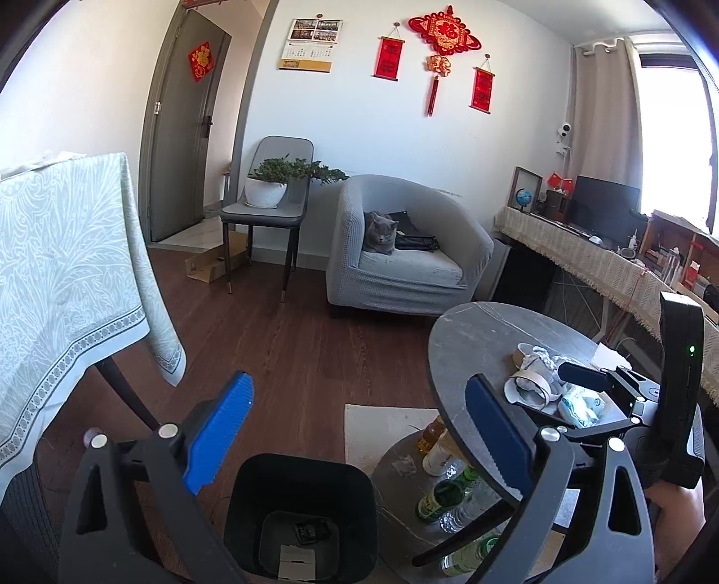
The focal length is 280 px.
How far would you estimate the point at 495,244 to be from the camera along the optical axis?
163.3 cm

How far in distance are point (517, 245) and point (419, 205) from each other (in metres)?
0.671

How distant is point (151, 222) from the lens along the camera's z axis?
1.702m

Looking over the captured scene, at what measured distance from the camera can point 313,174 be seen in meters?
1.344

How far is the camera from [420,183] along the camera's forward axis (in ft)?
5.176

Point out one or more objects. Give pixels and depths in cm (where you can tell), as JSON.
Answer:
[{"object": "cat", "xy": [381, 234], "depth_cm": 107.7}, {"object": "black trash bin", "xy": [301, 508], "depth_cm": 49.5}, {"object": "pale green cloth", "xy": [68, 270]}]

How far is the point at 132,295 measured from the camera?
315mm

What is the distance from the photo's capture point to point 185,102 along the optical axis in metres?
1.528

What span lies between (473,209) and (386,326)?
1008 mm

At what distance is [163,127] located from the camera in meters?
1.441

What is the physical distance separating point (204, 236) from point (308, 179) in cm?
117.2

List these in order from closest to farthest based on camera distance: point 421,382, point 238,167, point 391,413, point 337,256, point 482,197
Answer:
1. point 391,413
2. point 421,382
3. point 337,256
4. point 238,167
5. point 482,197

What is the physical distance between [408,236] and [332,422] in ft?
2.963

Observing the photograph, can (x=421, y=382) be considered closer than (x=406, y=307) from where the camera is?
Yes

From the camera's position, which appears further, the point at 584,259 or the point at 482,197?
the point at 482,197

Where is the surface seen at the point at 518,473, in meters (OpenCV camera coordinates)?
(0.052, 0.057, 0.064)

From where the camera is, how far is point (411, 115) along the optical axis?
1.376m

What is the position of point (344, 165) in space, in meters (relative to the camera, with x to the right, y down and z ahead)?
(-0.075, -0.787, 1.521)
